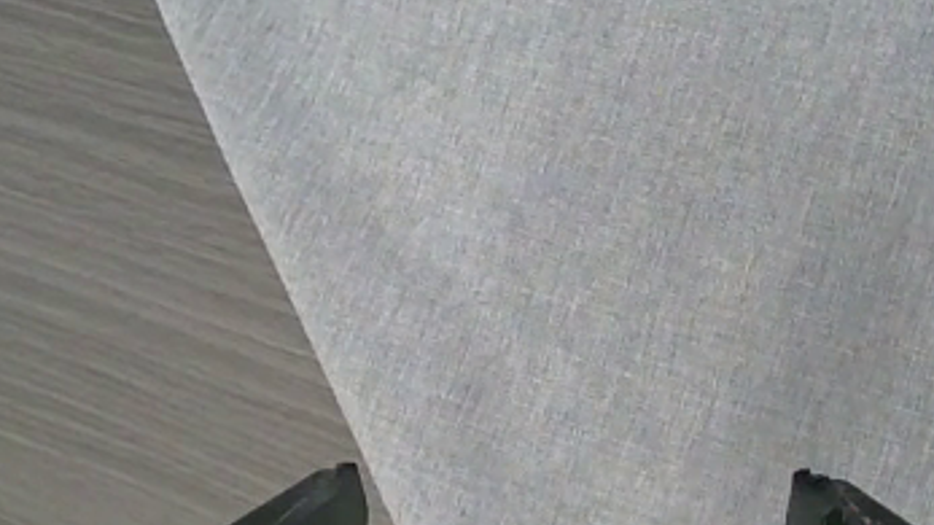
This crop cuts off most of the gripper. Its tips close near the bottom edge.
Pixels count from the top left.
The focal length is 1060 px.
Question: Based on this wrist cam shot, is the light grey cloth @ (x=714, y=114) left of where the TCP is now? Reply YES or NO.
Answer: NO.

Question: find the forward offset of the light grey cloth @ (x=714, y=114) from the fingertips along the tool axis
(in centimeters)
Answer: The light grey cloth @ (x=714, y=114) is 17.6 centimeters ahead.

